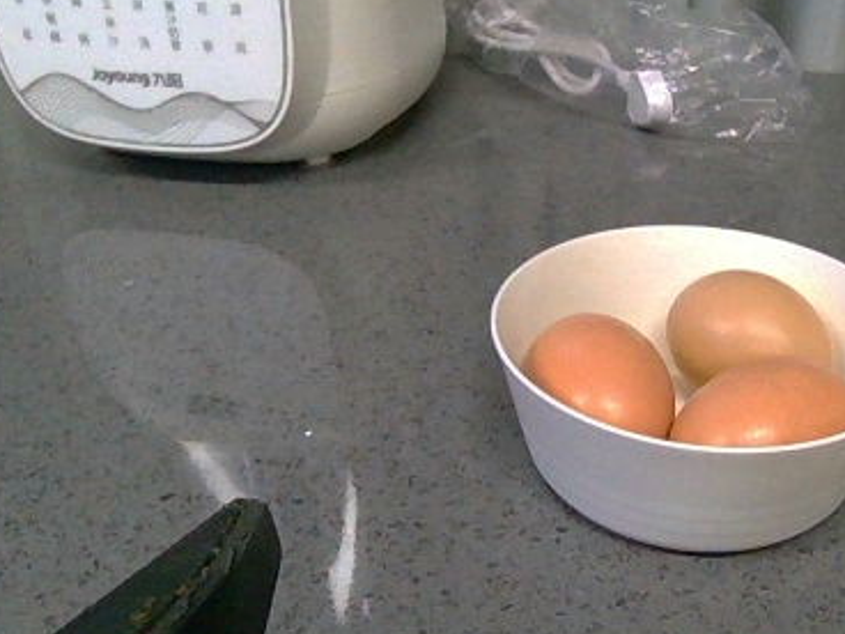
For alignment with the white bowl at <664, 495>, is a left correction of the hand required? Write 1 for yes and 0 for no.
0
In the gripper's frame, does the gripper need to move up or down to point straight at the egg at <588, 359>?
down
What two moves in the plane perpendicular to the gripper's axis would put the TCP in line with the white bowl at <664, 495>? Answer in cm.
1.7 cm right, then 7.6 cm down
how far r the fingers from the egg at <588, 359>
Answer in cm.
roughly 14.7 cm
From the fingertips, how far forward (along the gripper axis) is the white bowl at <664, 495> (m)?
roughly 0.094 m
